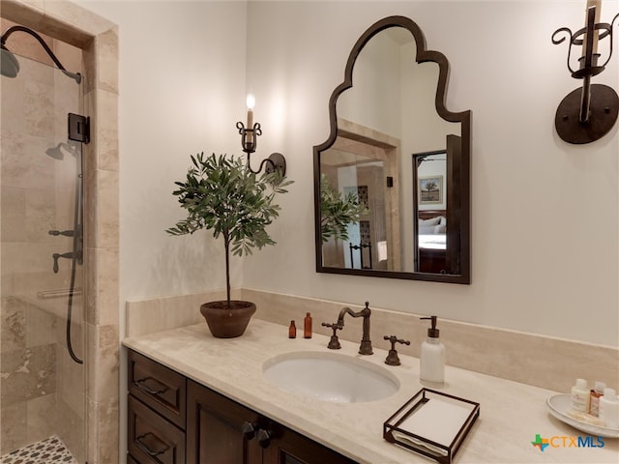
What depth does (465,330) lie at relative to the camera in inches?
44.9

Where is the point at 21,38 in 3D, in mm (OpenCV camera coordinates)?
(-1230, -829, 1485)

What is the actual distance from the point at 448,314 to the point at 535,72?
0.80 meters

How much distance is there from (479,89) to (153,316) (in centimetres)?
156

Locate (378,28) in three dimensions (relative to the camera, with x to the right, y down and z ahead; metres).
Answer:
(0.27, -0.79, 1.36)

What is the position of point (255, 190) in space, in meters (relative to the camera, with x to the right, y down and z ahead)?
(-0.23, -0.17, 1.46)

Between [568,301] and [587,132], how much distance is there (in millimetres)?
465

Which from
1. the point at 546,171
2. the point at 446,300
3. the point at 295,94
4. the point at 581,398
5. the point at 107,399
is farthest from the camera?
the point at 295,94

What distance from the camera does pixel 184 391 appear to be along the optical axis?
46.1 inches

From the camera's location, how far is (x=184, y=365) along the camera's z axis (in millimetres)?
1168

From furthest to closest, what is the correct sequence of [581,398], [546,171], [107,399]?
[107,399] → [546,171] → [581,398]

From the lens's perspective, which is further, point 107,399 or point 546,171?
point 107,399

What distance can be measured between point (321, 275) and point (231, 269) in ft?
1.88

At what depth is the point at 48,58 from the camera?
1.58m

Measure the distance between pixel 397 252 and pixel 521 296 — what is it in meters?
0.42

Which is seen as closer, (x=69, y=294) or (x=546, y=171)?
(x=546, y=171)

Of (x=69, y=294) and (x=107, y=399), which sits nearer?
(x=107, y=399)

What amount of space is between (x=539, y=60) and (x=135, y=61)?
1530 mm

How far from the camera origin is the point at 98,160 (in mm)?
1393

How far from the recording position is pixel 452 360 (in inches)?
45.8

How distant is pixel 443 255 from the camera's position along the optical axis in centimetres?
120

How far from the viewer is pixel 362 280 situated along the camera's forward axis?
142 cm

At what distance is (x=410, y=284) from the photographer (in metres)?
1.28
